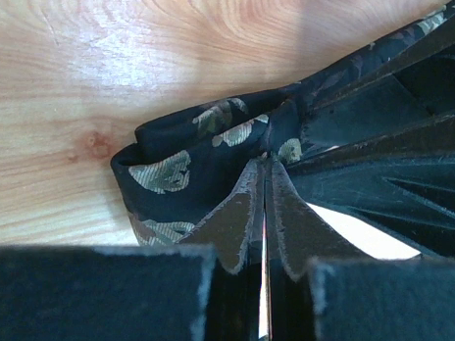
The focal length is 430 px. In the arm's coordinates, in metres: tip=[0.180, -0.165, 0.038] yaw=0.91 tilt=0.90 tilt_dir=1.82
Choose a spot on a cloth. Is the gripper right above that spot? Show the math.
Cloth: pixel (179, 167)
Going straight down, the gripper lands at: (217, 147)
Gap right in the image: about -0.029 m
Gap up in the image: about 0.005 m (measured parallel to the ground, though from here the point appears below the landing spot)
Image right, in the arm's axes = (cos(yaw), sin(yaw)) = (cos(0.91), sin(0.91)) = (0.614, 0.790)
Image up, in the arm's axes = (-sin(yaw), cos(yaw)) = (-0.790, 0.614)
Move = gap right * image right + gap up * image up = -0.029 * (0.614, 0.790) + 0.005 * (-0.790, 0.614) = (-0.022, -0.020) m
New position = tip + move = (0.180, -0.165) + (-0.022, -0.020) = (0.158, -0.185) m
Length of the move = sqrt((-0.022)^2 + (-0.020)^2) = 0.030 m
Lined up (within 0.02 m)? 0.030 >= 0.02, so no
